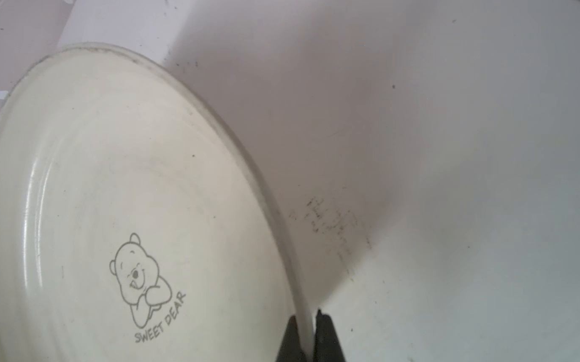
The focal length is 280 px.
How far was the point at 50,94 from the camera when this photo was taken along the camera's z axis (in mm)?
135

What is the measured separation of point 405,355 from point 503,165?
0.323 feet

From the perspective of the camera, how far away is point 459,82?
0.134 meters

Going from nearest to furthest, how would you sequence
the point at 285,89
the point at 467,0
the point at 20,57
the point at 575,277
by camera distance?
the point at 575,277 → the point at 467,0 → the point at 285,89 → the point at 20,57

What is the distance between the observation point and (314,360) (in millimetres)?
79

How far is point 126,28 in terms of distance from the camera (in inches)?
12.37

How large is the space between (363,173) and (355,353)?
0.091m

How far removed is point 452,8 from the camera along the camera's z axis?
0.138 meters

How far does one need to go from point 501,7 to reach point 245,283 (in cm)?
16.5

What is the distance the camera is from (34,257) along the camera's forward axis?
0.173 metres

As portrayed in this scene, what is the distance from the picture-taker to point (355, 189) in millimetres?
161

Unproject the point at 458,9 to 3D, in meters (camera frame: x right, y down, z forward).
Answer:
(0.087, -0.082, 0.136)

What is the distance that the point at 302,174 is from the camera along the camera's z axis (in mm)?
181

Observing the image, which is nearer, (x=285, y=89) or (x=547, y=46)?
(x=547, y=46)

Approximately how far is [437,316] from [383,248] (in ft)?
0.124

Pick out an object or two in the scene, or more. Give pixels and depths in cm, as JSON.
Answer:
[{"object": "cream bear plate", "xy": [134, 225], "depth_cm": 14.4}]

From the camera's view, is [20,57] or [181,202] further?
[20,57]

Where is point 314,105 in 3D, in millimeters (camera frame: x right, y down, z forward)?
(16, -46, 180)
